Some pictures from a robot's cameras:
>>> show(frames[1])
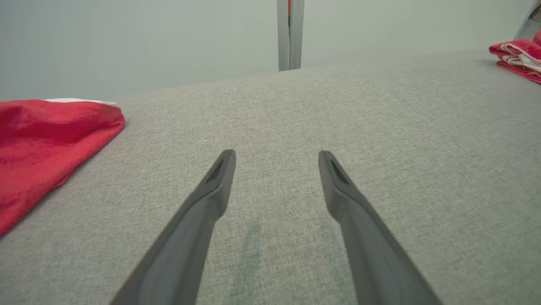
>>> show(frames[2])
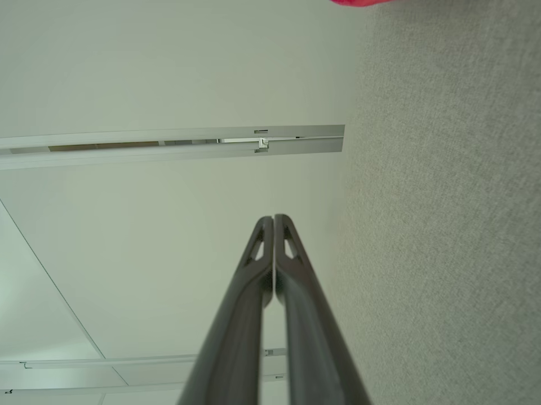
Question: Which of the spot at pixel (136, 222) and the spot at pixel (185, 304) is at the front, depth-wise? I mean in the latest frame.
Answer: spot at pixel (136, 222)

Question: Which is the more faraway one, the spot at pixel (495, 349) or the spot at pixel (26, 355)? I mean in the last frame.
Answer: spot at pixel (26, 355)

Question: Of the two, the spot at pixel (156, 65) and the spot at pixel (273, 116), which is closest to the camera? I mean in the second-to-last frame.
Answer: spot at pixel (273, 116)

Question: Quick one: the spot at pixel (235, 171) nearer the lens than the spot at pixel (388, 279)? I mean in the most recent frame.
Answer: no

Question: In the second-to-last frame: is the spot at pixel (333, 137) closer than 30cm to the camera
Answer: yes

